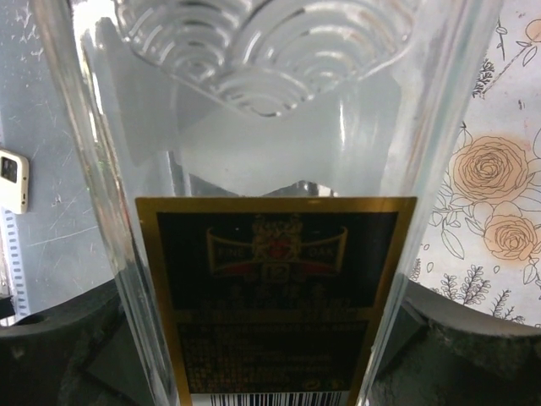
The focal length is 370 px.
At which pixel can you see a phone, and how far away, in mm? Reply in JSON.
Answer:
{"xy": [1, 173], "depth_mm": 506}

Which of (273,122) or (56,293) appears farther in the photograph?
(56,293)

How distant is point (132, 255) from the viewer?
0.063 metres

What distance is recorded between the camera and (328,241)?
0.061 meters

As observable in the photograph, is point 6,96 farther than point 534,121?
Yes

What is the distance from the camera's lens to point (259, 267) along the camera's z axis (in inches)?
2.47

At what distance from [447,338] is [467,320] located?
0.044 feet

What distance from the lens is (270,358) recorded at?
0.252 ft

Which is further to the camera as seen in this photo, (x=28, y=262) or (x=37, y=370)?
(x=28, y=262)

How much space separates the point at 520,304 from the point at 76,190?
444mm

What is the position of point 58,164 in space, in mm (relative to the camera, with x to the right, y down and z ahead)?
(-265, -48, 448)

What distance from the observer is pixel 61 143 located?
44.2cm

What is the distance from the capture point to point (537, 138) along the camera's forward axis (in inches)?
8.05

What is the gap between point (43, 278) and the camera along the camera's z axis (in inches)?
19.31

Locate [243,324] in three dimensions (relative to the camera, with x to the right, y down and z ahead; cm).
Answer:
(-0.5, 2.3, 7.0)

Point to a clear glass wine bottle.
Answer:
(273, 280)

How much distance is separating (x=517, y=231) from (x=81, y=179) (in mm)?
426

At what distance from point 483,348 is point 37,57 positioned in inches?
21.93

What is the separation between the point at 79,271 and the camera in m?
0.442
